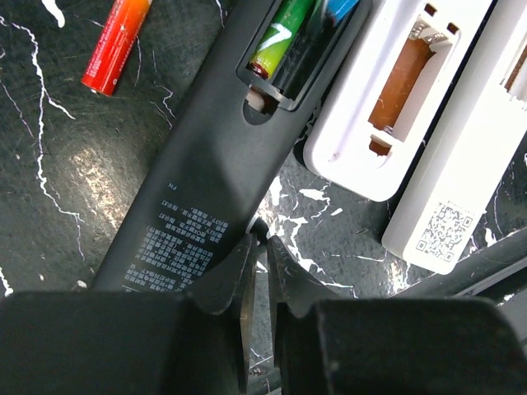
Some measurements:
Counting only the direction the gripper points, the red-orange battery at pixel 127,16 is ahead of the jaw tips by 0.037 m.
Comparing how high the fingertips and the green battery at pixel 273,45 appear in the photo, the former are lower.
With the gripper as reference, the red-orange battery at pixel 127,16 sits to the left.
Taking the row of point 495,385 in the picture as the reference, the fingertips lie above it.
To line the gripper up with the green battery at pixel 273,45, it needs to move 0.005 m right.
